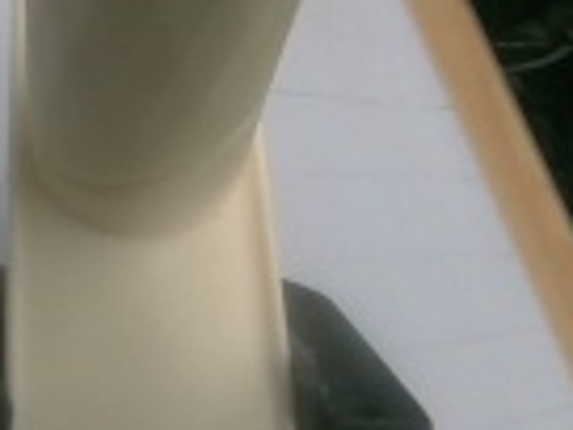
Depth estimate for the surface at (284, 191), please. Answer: approximately 0.288 m
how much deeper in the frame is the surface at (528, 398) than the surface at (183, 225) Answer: approximately 0.236 m
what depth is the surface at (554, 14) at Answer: approximately 1.886 m
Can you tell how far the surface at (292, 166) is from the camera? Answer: approximately 0.298 m
